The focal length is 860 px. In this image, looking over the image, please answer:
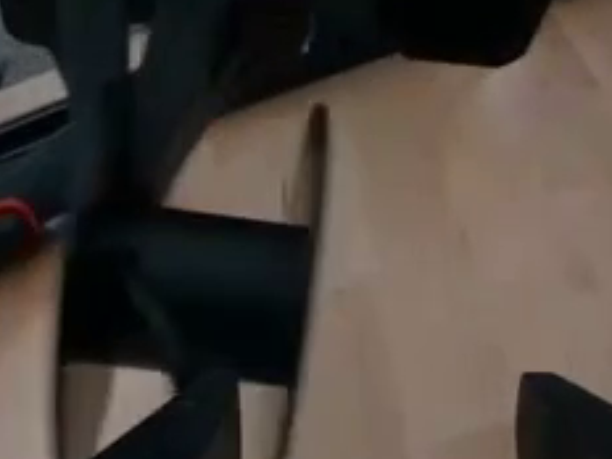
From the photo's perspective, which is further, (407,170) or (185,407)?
(407,170)

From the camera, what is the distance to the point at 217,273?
13.3 cm

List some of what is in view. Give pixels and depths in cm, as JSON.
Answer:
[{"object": "spool", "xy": [191, 294], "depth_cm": 13.1}]

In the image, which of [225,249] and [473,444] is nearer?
[225,249]

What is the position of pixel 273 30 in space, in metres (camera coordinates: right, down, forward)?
(-0.007, -0.045, 0.194)

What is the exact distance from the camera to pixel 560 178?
0.39m

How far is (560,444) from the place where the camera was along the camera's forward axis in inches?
3.69

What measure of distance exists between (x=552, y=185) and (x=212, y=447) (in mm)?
334

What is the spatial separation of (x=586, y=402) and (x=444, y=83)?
41.2 cm

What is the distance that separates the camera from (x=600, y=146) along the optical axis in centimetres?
39.8

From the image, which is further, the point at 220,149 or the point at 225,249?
the point at 220,149

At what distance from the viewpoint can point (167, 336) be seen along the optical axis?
131 millimetres

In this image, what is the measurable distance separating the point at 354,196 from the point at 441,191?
0.154 feet

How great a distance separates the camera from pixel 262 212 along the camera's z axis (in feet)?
1.50

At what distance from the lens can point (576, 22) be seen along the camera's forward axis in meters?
0.49

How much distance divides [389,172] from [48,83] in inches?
14.65

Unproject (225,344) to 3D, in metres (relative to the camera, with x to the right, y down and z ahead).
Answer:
(-0.012, 0.018, 0.131)

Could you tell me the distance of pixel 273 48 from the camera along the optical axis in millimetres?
199
